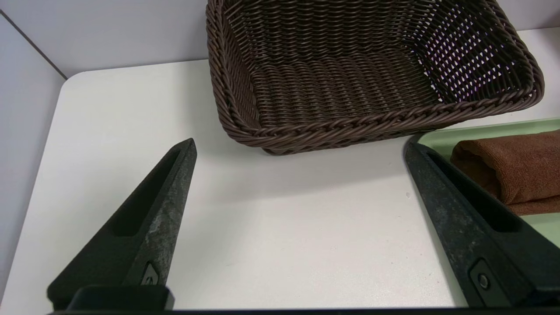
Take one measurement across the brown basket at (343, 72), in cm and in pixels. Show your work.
True size ~ 29.6 cm
Edges: (211, 77), (542, 77)
Apparent size = 542 - 211 = 331 px
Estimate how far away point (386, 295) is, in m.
0.261
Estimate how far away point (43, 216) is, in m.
0.295
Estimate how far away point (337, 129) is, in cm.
22.6
